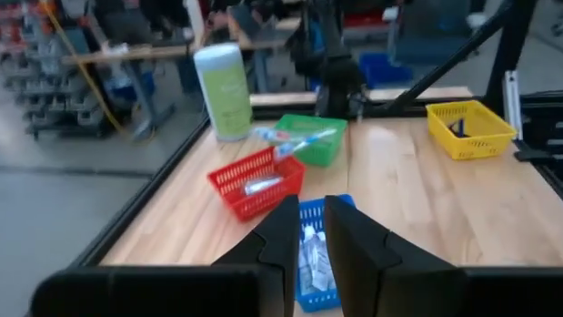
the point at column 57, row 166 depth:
253 centimetres
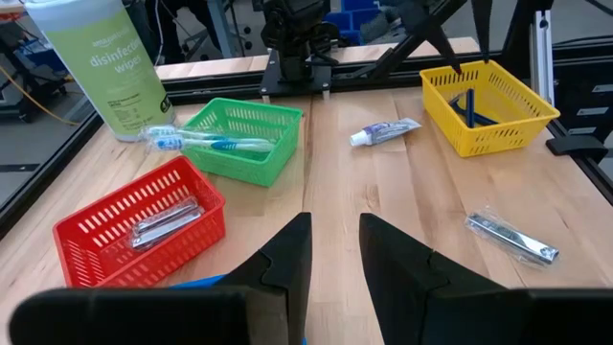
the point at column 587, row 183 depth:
35 centimetres
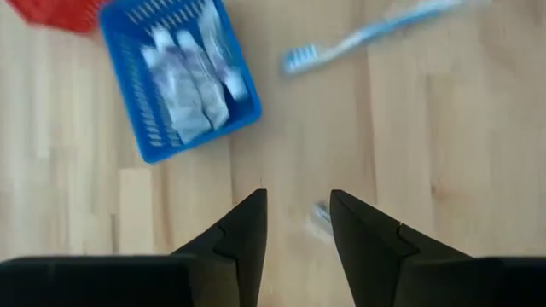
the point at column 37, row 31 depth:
34 centimetres
